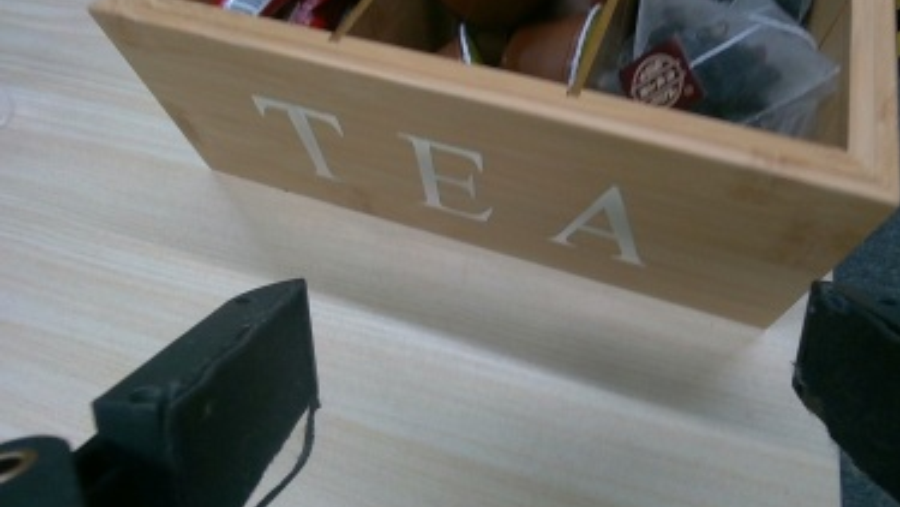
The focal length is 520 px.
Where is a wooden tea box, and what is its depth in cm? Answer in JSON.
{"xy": [702, 210], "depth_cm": 14.1}
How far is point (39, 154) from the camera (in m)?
0.224
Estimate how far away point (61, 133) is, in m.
0.230
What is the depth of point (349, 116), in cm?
15.8
